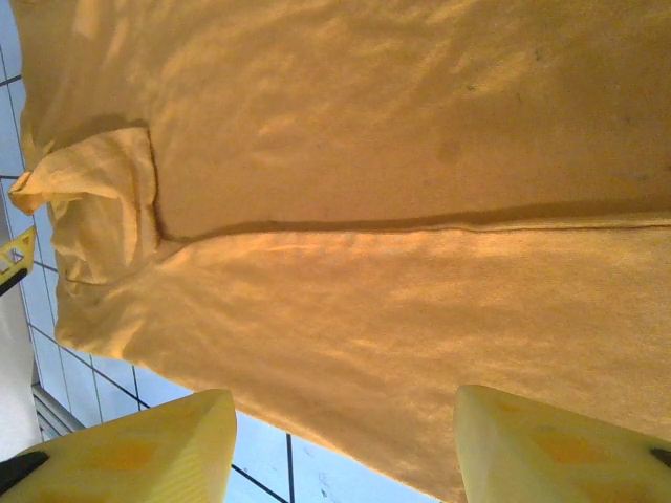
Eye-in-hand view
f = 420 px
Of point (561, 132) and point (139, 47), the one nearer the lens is point (561, 132).
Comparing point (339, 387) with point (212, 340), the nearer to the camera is point (339, 387).
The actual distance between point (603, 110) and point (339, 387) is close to 6.3 inches.
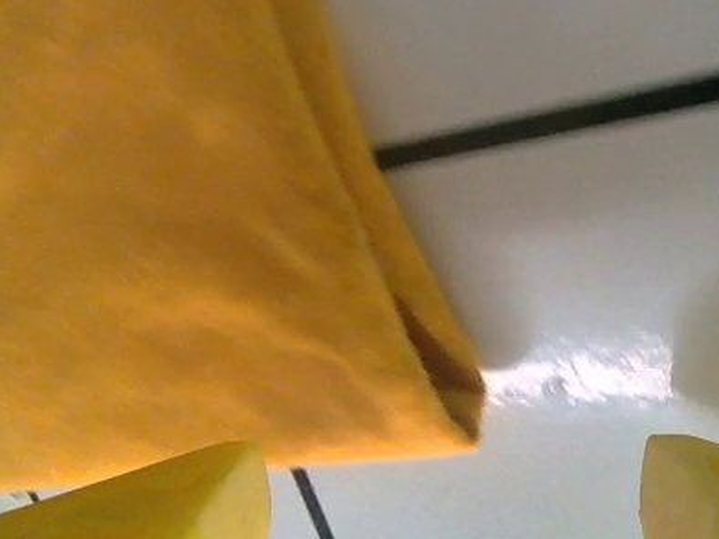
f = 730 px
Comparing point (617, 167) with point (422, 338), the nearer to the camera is point (617, 167).
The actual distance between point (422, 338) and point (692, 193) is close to 1.8 inches.
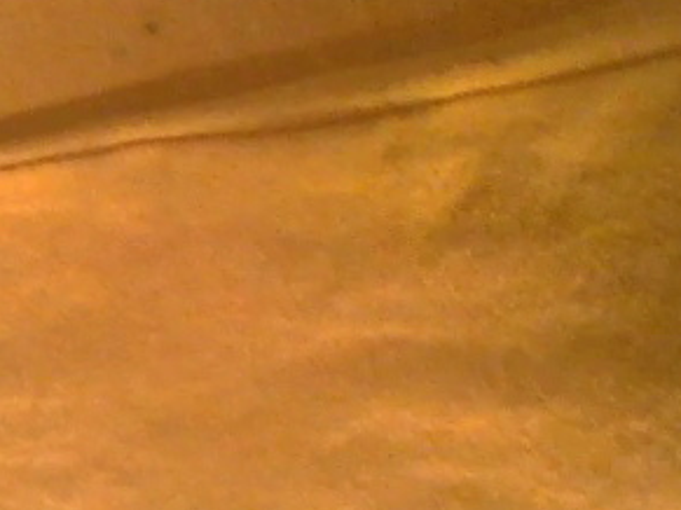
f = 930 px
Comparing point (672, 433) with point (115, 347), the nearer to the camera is point (672, 433).
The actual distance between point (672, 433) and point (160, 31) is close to 3.2 inches.
